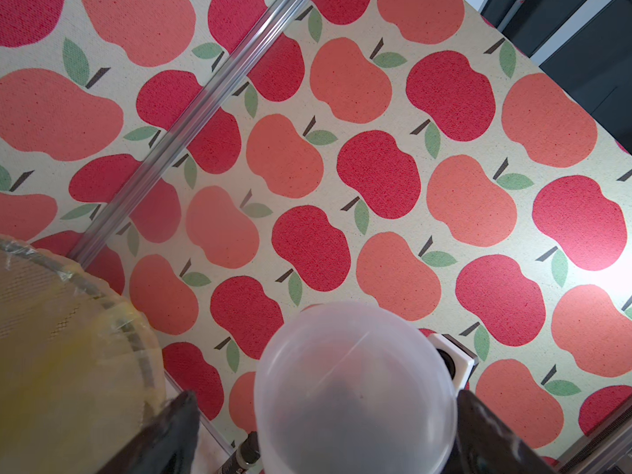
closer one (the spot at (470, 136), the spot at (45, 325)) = spot at (45, 325)
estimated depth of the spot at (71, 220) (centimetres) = 63.6
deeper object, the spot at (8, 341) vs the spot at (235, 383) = spot at (235, 383)
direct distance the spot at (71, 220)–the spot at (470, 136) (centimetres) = 83.2
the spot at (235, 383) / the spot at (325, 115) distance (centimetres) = 58.6
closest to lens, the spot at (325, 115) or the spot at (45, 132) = spot at (45, 132)
